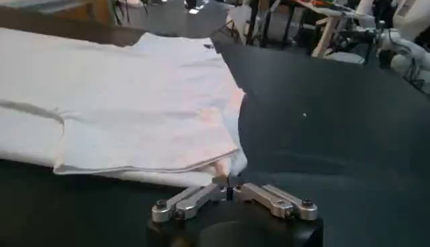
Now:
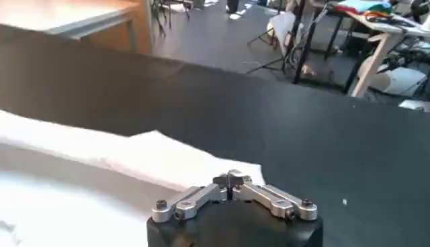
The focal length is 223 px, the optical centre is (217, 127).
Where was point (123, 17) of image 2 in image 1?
[83, 1]
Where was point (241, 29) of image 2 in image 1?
[201, 23]
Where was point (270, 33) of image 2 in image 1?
[229, 26]
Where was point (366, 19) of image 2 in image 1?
[313, 4]
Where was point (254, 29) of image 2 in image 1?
[213, 23]
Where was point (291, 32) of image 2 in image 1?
[249, 21]
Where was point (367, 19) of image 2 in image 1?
[314, 4]
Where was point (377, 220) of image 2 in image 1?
[327, 122]
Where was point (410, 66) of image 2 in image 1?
[351, 51]
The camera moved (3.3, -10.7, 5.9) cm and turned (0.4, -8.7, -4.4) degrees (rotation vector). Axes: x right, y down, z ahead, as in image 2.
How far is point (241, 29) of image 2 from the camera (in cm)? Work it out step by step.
Same point in image 1: (201, 23)
Lens distortion: small
Without the rotation = (201, 23) rotated by (-0.4, 8.7, 4.4) degrees = (243, 25)
Shift in y = 25 − 29 = -4 px, too small to triangulate
Depth ≈ 402.9 cm
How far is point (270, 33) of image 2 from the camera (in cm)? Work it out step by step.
Same point in image 1: (229, 26)
Lens distortion: small
Without the rotation = (229, 26) rotated by (-0.4, 8.7, 4.4) degrees = (271, 28)
Shift in y = 28 − 33 = -5 px, too small to triangulate
Depth ≈ 346.2 cm
